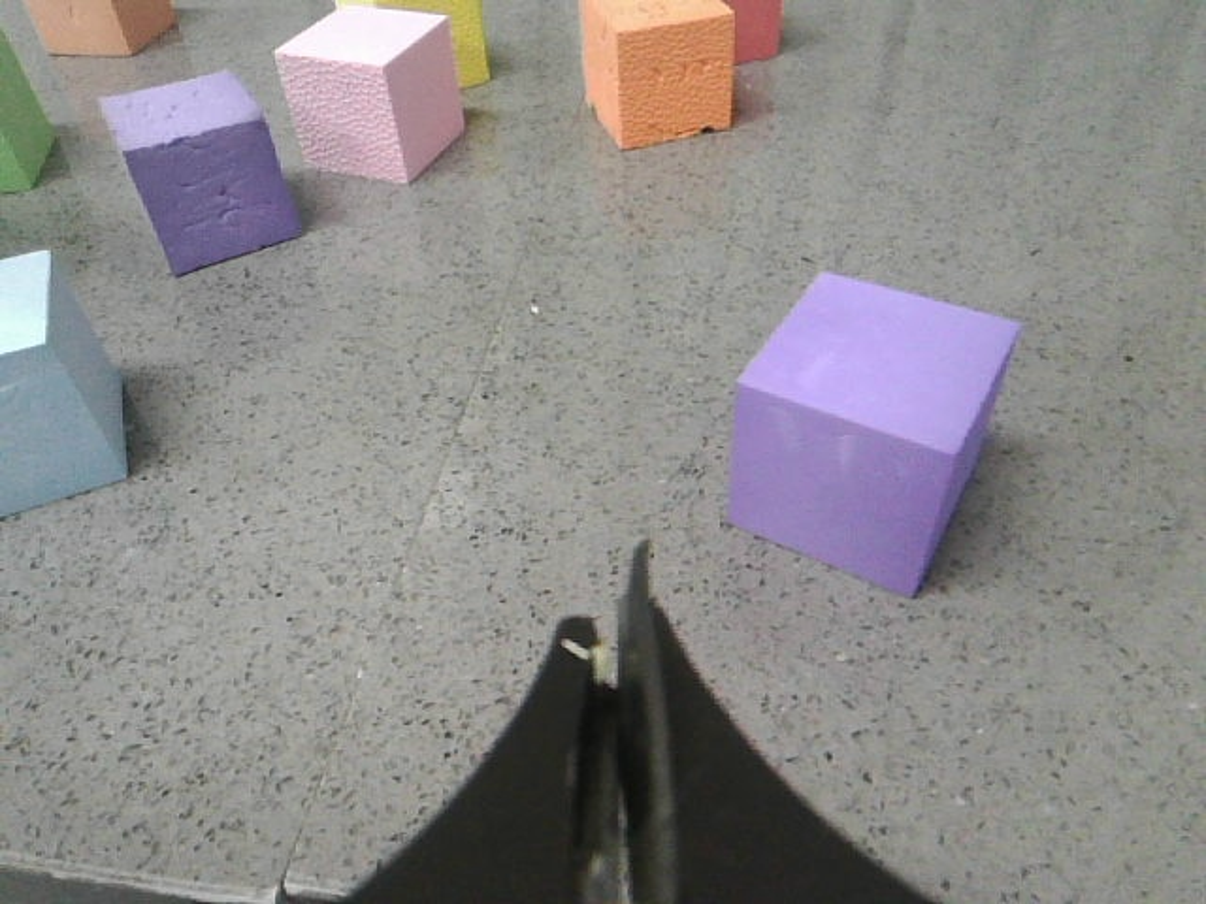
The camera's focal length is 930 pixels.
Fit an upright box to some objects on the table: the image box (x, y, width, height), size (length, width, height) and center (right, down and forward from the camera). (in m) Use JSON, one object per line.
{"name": "purple cube", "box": [729, 273, 292, 322], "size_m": [0.060, 0.059, 0.060], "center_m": [0.078, -0.004, 0.275]}

